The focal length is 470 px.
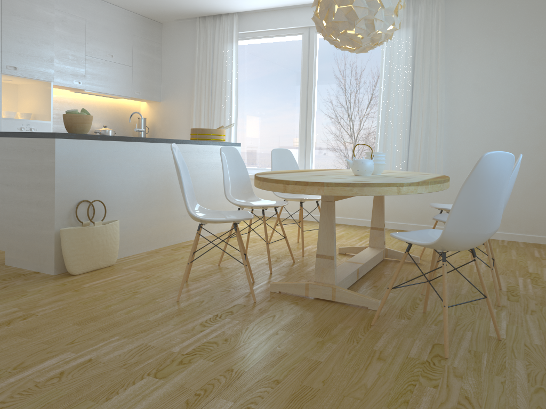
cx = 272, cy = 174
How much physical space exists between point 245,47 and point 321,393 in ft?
17.7

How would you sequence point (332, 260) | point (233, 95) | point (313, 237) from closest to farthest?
point (332, 260)
point (313, 237)
point (233, 95)

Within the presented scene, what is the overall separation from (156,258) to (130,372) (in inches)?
75.6

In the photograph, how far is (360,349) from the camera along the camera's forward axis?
2098mm

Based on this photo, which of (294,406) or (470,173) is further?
(470,173)

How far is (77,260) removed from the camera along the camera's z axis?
3.14 m

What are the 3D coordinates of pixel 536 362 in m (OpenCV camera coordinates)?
(1.13, 0.81, 2.02)

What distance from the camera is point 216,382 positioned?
69.5 inches

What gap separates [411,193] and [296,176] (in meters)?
0.67

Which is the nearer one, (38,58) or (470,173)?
(470,173)

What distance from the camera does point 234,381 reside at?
5.82 ft

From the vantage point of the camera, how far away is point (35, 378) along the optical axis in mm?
1749

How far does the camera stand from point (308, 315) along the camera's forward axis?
2526 millimetres

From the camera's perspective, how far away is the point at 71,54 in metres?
5.56

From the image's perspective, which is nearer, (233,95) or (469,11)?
(469,11)

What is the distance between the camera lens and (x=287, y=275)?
3316 mm

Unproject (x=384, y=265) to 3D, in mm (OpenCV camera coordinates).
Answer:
(873, 713, 3705)

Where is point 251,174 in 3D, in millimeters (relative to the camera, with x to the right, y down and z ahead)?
(-289, 2, 6309)

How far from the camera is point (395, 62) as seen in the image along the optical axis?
5391 millimetres

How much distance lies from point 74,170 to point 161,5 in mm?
3562

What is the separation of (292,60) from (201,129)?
6.11ft

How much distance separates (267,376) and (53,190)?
2.04 m

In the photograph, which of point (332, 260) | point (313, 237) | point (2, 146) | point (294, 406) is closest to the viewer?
point (294, 406)
